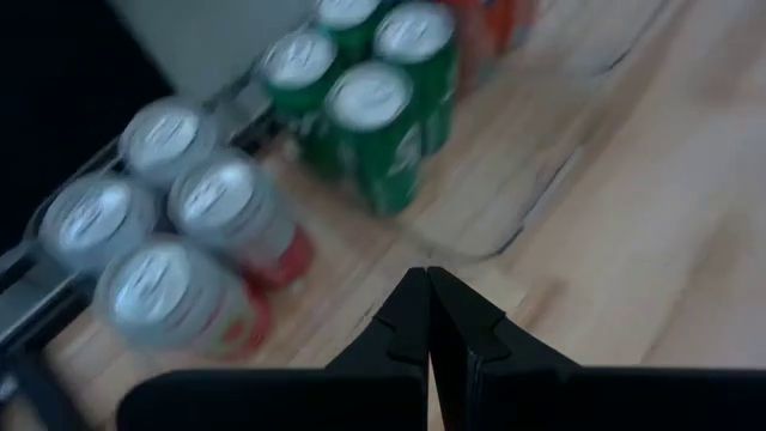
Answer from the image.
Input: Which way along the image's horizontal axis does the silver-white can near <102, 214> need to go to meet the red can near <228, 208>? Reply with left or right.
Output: right
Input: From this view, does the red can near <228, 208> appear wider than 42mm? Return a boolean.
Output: true
